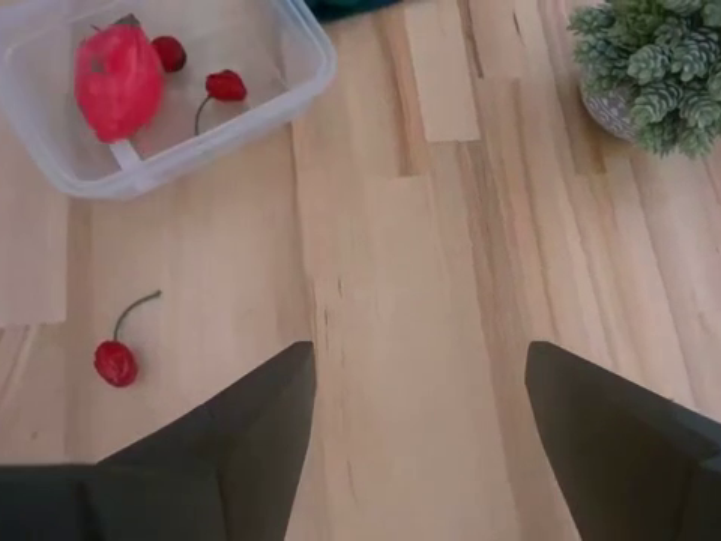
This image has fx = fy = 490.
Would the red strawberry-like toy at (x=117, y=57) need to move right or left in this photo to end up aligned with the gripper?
right
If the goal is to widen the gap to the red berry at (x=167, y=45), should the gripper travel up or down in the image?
down
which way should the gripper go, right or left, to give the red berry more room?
right
